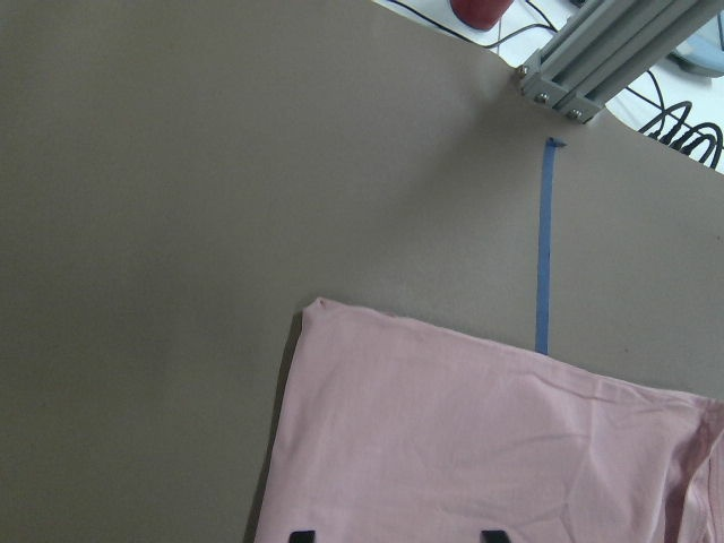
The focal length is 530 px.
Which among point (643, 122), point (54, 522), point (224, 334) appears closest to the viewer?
point (54, 522)

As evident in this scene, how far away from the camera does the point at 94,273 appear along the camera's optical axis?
25.4 centimetres

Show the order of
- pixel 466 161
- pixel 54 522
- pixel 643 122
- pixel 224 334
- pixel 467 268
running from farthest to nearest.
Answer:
1. pixel 643 122
2. pixel 466 161
3. pixel 467 268
4. pixel 224 334
5. pixel 54 522

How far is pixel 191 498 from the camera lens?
236 millimetres

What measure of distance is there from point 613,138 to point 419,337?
0.886 ft

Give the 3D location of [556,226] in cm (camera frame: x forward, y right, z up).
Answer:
(38.1, 14.0, 3.5)

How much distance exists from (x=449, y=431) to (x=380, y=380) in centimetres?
4.9

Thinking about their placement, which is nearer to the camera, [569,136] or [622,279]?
[622,279]

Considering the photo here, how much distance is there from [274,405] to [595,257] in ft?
0.85

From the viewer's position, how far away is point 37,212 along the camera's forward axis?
0.833 feet

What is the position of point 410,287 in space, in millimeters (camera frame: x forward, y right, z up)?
(318, 29, -8)

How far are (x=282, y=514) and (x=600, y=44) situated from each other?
35.9cm

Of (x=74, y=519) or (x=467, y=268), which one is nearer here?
(x=74, y=519)

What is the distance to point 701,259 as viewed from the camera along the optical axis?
432mm

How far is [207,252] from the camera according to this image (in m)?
0.28

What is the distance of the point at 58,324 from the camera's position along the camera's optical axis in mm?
241

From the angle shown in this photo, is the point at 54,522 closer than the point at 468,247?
Yes

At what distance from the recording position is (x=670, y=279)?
0.41 meters

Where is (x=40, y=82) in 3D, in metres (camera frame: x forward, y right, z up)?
(0.276, -0.170, 0.102)

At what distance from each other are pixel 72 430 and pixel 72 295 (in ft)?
0.20

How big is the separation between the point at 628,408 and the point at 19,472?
345mm

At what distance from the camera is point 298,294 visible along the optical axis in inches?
11.39

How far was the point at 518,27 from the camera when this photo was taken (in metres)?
0.62
